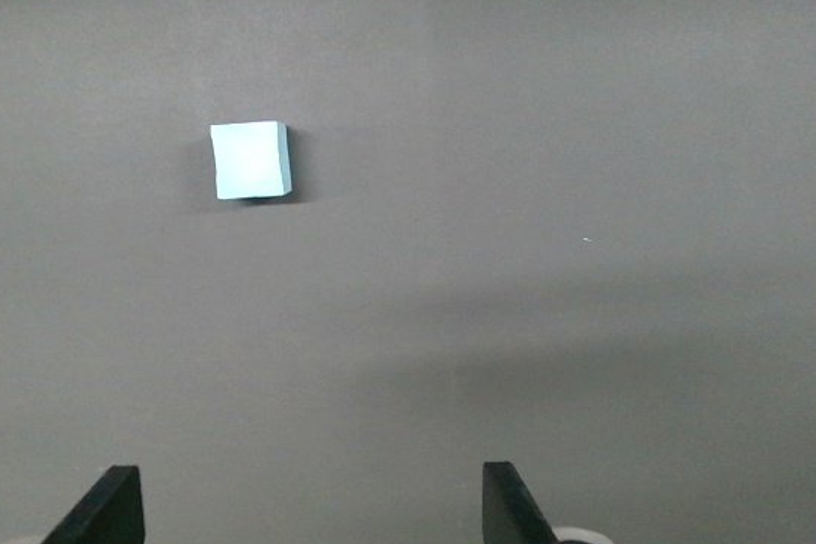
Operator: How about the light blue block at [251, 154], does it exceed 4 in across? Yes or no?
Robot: no
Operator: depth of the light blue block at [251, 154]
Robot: about 50.5 cm
